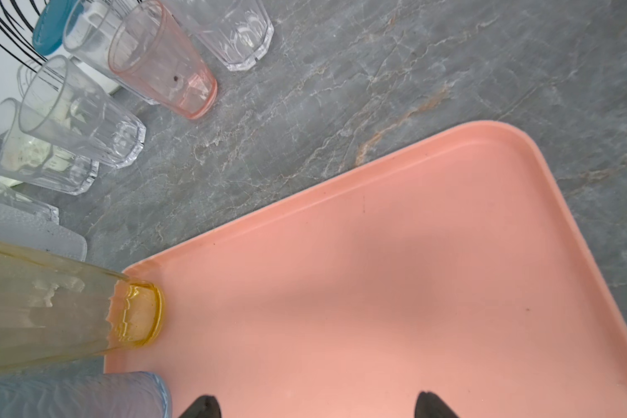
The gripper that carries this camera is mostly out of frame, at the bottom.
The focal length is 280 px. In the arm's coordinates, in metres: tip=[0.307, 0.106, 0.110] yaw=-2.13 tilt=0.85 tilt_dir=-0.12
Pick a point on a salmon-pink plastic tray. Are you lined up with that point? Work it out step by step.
Salmon-pink plastic tray: pixel (418, 276)
Spot straight below the gripper: (379, 371)
Offset right in the picture ≈ 0.029 m
Offset up in the picture ≈ 0.056 m
Picture right, in the arm's axes = (cos(yaw), sin(yaw)) = (cos(-2.13), sin(-2.13)) = (-0.531, -0.848)
Picture up, in the arm's axes = (-sin(yaw), cos(yaw)) = (0.848, -0.531)
Move = offset right × picture right + offset up × picture up = 0.029 × (-0.531, -0.848) + 0.056 × (0.848, -0.531) = (0.032, -0.054) m
Goal = tip + move = (0.307, 0.106) + (0.032, -0.054) = (0.339, 0.052) m
Distance to move = √(0.032² + (-0.054)²) = 0.063 m
Lined up (within 0.02 m)? 0.063 ≥ 0.02, so no
